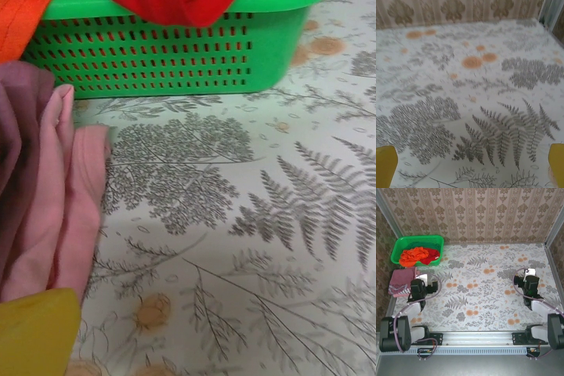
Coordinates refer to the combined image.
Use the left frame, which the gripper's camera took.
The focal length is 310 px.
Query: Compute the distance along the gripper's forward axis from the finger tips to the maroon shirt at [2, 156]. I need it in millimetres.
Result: 75 mm
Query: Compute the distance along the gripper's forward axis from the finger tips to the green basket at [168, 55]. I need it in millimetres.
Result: 164 mm
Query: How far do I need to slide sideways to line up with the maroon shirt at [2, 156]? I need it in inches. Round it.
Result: left 5 in
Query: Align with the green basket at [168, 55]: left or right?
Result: left
